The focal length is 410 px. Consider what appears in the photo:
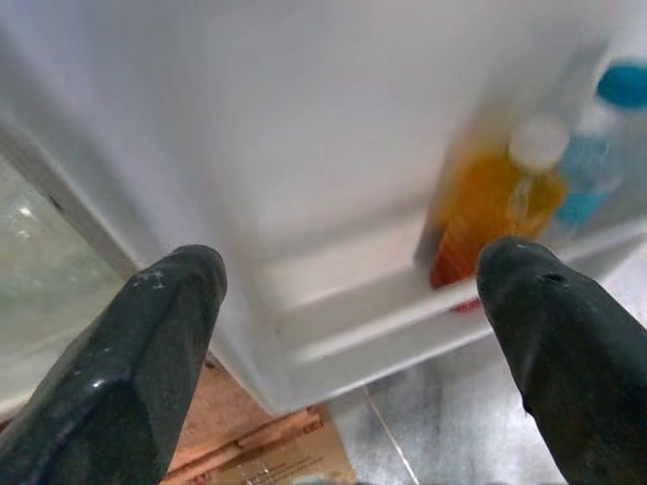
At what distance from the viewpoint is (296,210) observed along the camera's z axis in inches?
11.07

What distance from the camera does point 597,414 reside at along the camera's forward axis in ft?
0.201

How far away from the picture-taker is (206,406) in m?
0.466

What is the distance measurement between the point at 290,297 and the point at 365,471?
1.287ft

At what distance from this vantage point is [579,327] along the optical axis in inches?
2.53

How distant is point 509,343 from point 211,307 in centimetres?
6.5

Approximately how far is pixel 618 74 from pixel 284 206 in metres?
0.218

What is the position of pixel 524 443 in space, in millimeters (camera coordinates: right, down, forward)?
(301, 301, 619)

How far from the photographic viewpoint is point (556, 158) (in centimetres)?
24.4

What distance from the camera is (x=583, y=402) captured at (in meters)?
0.064

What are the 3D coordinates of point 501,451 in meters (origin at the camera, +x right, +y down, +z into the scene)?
(0.266, 0.311, 0.615)

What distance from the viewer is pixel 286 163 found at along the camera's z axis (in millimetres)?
241

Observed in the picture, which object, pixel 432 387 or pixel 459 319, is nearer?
pixel 459 319

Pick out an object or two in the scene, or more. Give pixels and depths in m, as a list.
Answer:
- orange bottle [495,216]: 0.294 m
- door shelf [404,314]: 0.300 m

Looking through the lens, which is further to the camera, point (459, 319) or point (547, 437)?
point (459, 319)

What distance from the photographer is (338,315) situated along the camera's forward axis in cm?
38.3

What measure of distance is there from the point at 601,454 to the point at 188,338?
0.230ft

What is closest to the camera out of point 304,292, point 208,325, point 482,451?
point 208,325
